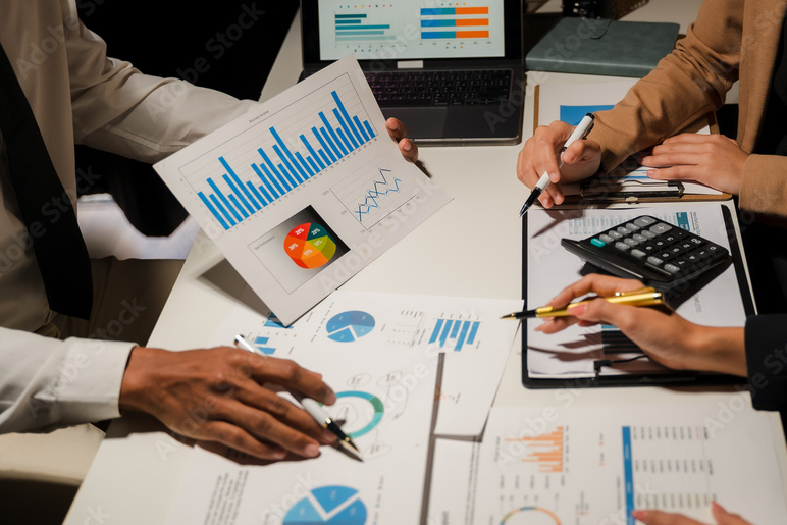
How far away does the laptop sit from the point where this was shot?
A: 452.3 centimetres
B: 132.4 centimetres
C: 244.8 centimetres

B

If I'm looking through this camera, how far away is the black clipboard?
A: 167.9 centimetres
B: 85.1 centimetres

B

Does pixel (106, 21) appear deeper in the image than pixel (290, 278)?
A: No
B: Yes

B

